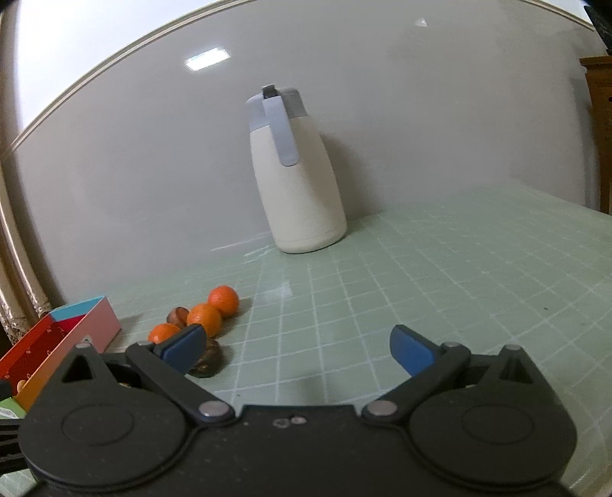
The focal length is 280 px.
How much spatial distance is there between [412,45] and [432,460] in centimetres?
65.6

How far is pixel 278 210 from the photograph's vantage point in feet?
1.448

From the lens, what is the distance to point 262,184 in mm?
440

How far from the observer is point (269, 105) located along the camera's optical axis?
0.349 meters

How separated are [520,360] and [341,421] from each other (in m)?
0.063

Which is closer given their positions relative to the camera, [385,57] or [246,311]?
[246,311]

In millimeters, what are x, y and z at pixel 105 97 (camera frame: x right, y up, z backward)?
(-453, 379, -471)

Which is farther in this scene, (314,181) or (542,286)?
(314,181)

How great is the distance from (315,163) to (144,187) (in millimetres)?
391

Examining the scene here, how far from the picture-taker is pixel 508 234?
0.309 m

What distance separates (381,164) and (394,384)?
455mm

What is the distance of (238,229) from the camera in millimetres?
578

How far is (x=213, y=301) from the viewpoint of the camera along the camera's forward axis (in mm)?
314

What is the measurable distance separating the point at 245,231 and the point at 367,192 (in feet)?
0.850

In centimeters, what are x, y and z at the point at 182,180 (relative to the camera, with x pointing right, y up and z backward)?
(-24.2, 16.5, -54.4)

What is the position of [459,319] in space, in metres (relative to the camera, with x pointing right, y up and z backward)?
(0.135, -0.050, -0.208)

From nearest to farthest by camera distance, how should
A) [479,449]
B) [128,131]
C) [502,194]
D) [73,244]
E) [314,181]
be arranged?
1. [479,449]
2. [314,181]
3. [502,194]
4. [128,131]
5. [73,244]

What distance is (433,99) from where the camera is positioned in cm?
47.1

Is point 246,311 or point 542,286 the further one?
point 246,311

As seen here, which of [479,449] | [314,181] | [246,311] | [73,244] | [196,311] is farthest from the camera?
[73,244]

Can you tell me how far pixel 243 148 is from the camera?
52.1 centimetres

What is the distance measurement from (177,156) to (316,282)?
40.4cm

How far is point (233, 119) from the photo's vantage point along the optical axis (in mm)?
501
